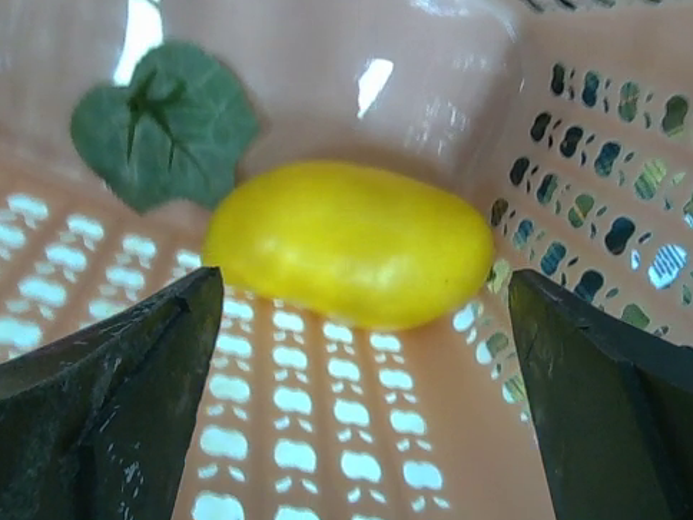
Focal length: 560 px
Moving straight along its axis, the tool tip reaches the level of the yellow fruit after 1.7 inches.
